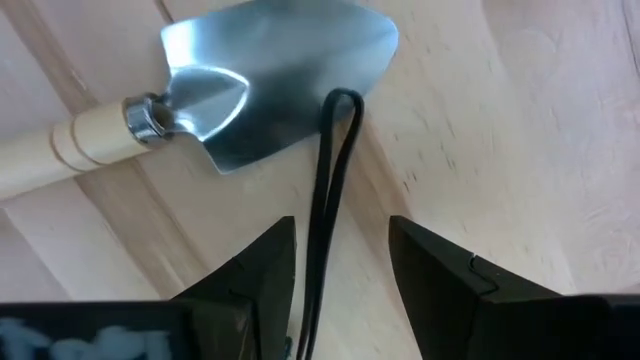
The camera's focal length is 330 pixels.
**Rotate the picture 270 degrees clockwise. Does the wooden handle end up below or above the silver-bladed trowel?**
below

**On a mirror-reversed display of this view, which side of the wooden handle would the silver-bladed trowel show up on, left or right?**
left

